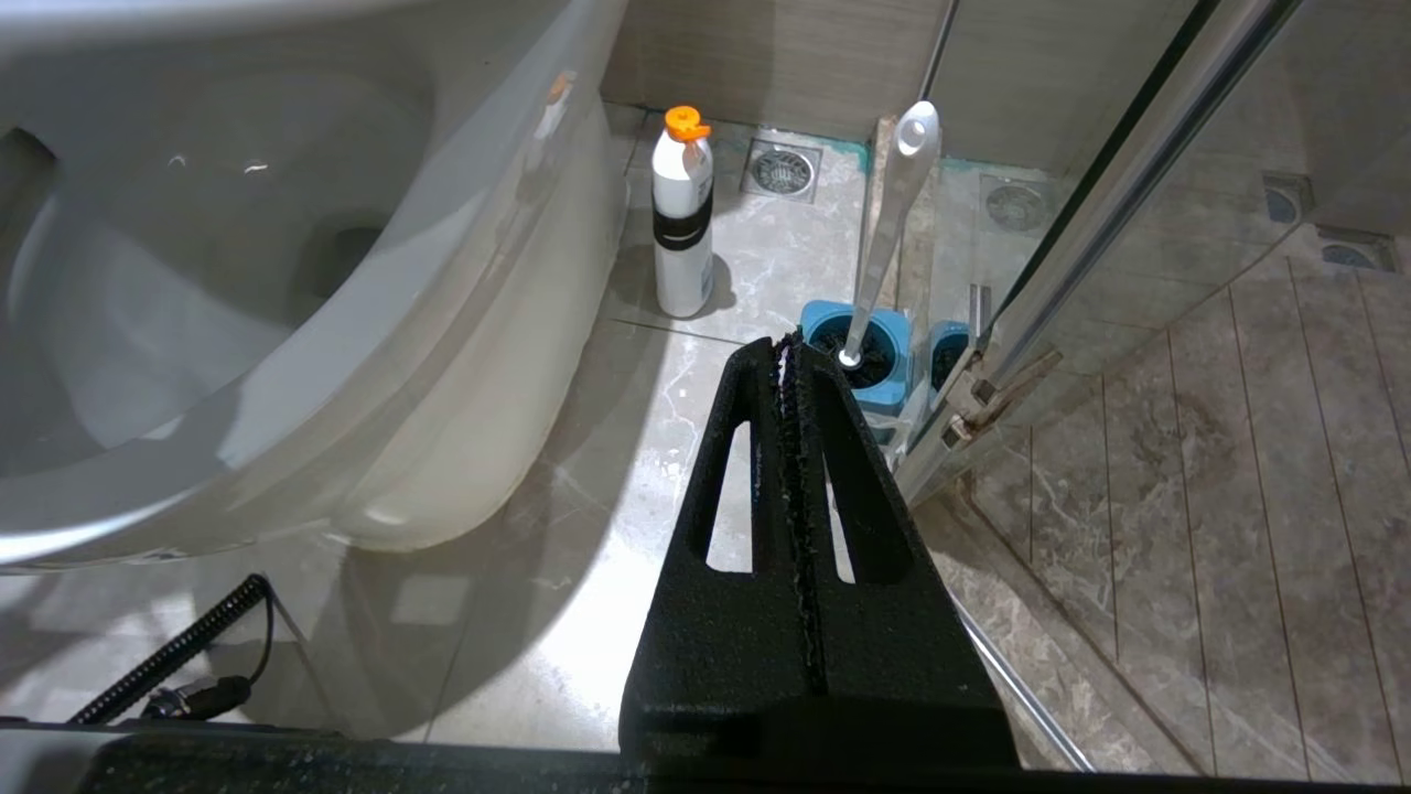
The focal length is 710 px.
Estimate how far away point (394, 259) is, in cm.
38.8
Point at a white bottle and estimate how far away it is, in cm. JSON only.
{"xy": [684, 163], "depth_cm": 63.5}
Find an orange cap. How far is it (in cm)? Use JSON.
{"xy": [684, 117], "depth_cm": 61.1}
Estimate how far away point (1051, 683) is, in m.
0.61
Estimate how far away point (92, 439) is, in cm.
44.1
